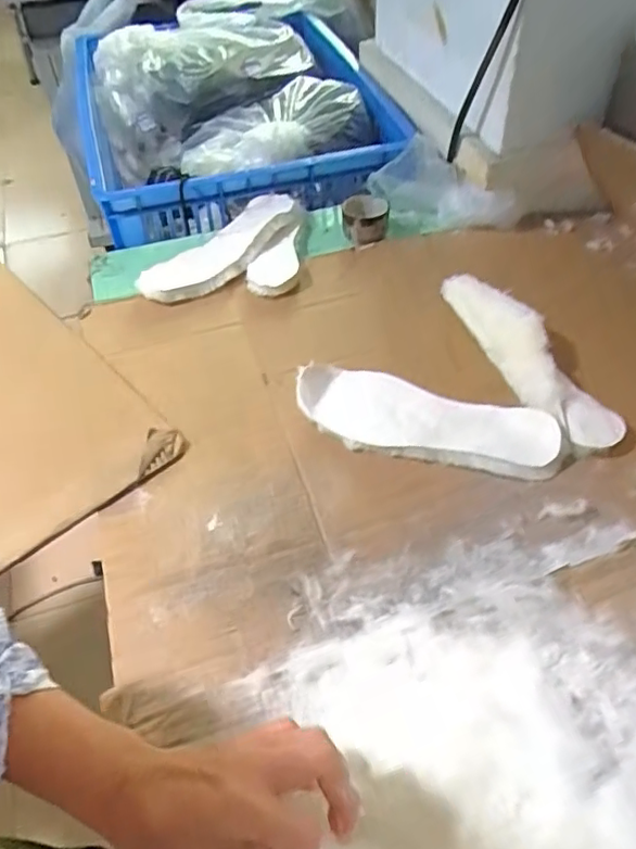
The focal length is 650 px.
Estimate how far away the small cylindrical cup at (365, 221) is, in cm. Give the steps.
Edges: (361, 194), (361, 247)
Real size ≈ 7.2 cm
Apparent size = 247 - 194 = 53 px
Distance = focal length * real size / apparent size = 650 * 7.2 / 53 = 88.3 cm
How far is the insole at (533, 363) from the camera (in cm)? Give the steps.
Edges: (463, 274), (603, 450)
Real size ≈ 23.2 cm
Apparent size = sqrt((603 - 463)^2 + (450 - 274)^2) = 225 px
Distance = focal length * real size / apparent size = 650 * 23.2 / 225 = 67.0 cm
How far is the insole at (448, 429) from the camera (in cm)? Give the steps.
Edges: (295, 396), (565, 444)
Real size ≈ 26.2 cm
Apparent size = sqrt((565 - 295)^2 + (444 - 396)^2) = 274 px
Distance = focal length * real size / apparent size = 650 * 26.2 / 274 = 62.2 cm
